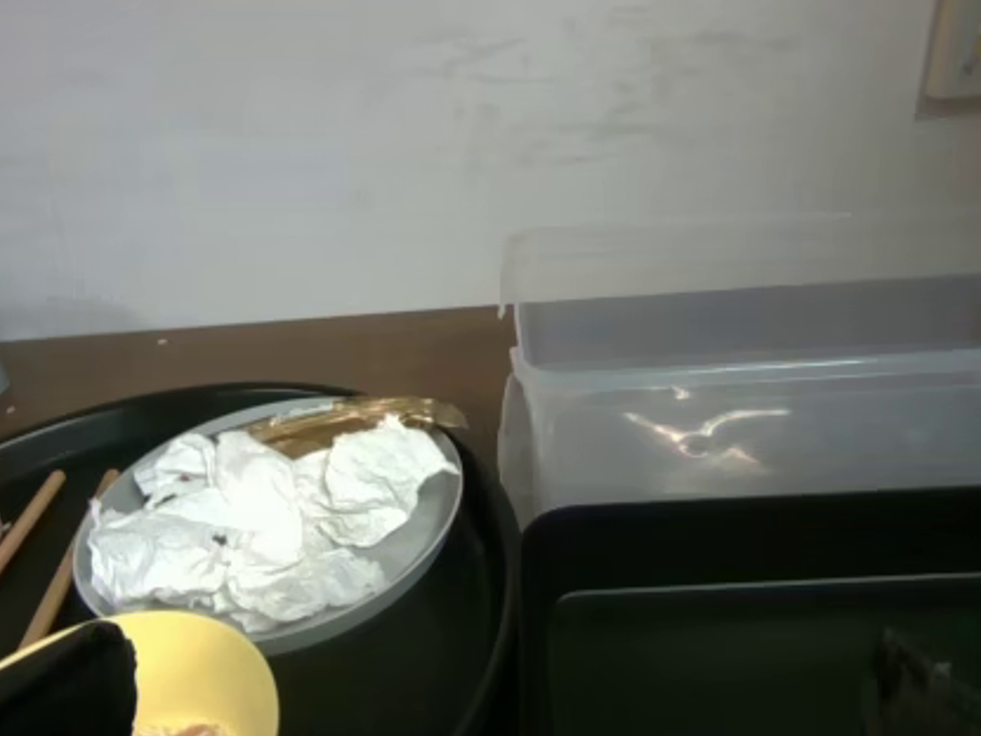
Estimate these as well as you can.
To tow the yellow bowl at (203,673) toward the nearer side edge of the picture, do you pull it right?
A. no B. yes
A.
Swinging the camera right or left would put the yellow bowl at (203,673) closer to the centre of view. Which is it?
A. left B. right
A.
